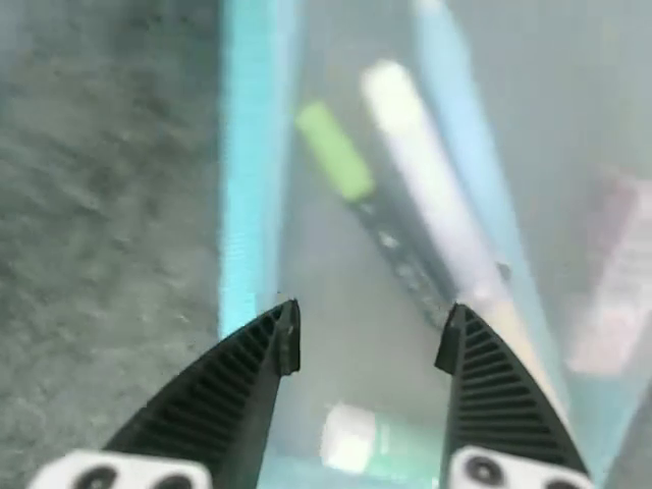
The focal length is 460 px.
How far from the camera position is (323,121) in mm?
126

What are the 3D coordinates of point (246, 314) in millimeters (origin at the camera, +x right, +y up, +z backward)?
(-29, -22, -148)

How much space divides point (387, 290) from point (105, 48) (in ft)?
0.340

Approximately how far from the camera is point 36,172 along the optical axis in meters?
0.130

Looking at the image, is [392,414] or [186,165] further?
[392,414]

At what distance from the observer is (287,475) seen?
17.3cm

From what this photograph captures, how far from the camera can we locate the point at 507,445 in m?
0.081

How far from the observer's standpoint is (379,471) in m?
0.174

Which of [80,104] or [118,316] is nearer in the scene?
[80,104]

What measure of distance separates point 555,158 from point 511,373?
65 millimetres

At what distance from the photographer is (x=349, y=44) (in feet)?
0.390

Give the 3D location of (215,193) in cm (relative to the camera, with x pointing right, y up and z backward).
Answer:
(-3.4, 1.5, -13.3)

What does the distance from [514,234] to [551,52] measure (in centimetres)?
5.1

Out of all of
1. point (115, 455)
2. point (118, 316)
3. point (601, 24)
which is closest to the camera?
point (115, 455)

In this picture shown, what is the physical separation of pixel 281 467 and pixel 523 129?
0.142 meters

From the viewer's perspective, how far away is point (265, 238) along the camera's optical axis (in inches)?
5.45

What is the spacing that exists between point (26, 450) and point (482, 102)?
19.6 centimetres

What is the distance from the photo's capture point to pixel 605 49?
0.121 metres

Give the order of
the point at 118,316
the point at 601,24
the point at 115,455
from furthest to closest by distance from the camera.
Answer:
the point at 118,316 → the point at 601,24 → the point at 115,455

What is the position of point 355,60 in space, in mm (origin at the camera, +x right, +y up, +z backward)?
(5, 48, -120)

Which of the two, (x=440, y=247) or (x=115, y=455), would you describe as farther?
(x=440, y=247)

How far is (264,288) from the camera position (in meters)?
0.145

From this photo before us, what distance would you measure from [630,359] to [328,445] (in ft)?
0.359
